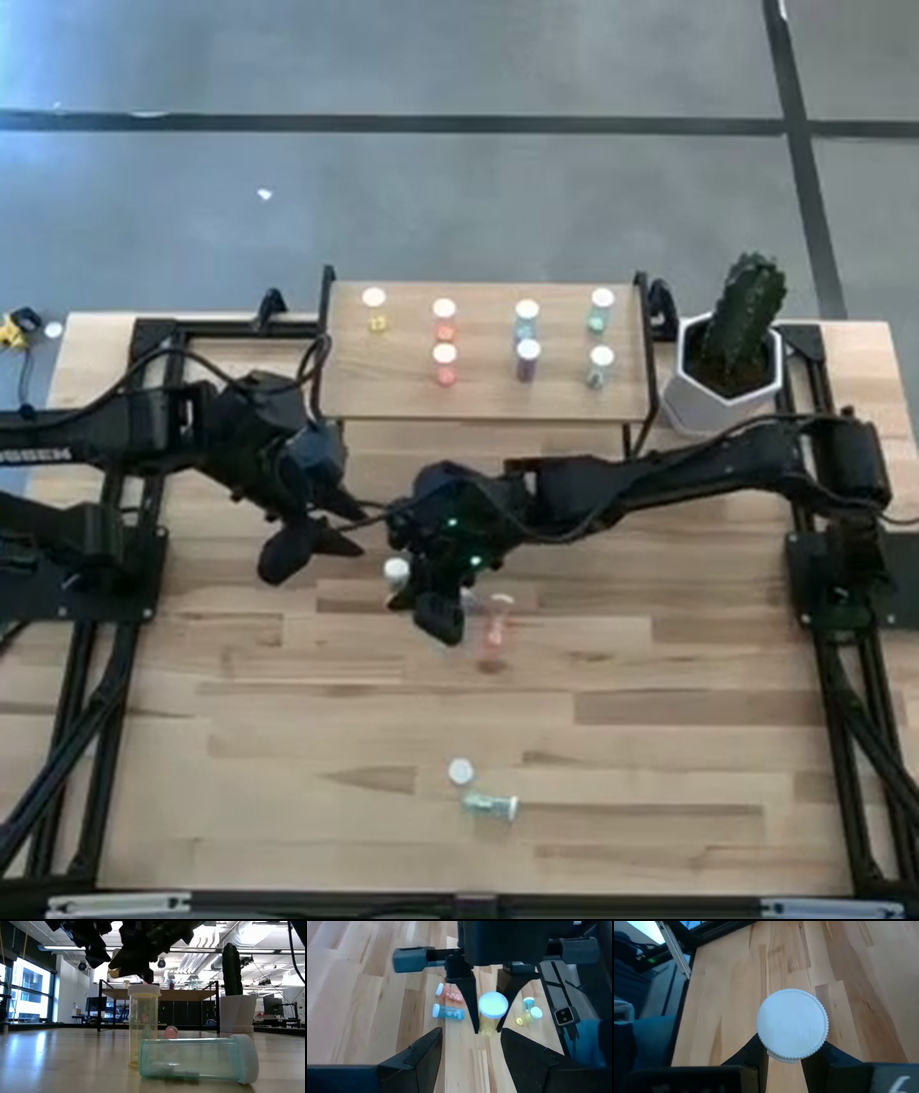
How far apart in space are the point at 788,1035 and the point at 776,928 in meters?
0.34

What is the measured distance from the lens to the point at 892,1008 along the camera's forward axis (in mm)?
199

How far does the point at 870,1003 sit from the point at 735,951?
0.31 meters

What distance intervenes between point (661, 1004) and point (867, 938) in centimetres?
222.8

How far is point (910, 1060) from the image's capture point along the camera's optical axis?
0.571 feet

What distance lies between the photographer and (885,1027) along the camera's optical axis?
0.20m

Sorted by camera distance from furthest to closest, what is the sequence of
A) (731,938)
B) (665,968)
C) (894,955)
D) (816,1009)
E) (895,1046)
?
1. (665,968)
2. (731,938)
3. (894,955)
4. (895,1046)
5. (816,1009)

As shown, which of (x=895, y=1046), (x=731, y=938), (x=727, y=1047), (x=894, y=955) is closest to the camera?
(x=895, y=1046)

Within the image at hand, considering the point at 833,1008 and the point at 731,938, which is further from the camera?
the point at 731,938

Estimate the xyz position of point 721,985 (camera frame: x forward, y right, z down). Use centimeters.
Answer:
(35.3, -11.2, -4.8)

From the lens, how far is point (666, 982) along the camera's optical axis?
80.15 inches

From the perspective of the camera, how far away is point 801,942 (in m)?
0.30

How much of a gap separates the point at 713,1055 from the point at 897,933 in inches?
14.39

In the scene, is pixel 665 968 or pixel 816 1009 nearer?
pixel 816 1009

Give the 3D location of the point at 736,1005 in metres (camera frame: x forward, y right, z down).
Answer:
(0.312, -0.067, -0.003)

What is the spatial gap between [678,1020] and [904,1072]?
41.9cm

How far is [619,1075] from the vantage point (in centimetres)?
57.1

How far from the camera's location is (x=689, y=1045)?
32.4 centimetres

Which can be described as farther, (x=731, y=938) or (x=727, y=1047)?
(x=731, y=938)

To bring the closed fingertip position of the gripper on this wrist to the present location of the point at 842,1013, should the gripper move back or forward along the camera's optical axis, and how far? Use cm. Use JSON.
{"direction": "forward", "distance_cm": 11.3}

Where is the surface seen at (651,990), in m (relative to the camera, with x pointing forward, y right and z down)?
(2.134, -1.655, -0.229)

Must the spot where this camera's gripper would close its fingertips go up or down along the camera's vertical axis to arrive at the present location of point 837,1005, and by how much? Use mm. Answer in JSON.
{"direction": "up", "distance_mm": 20}

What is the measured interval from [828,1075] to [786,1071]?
0.18 metres

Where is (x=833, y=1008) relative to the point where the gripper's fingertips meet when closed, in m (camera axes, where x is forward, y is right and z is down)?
(0.121, 0.085, -0.016)

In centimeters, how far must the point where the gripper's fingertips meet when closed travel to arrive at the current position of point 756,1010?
18.2

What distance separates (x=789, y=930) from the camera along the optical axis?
32.8 centimetres

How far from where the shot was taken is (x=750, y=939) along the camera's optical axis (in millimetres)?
370
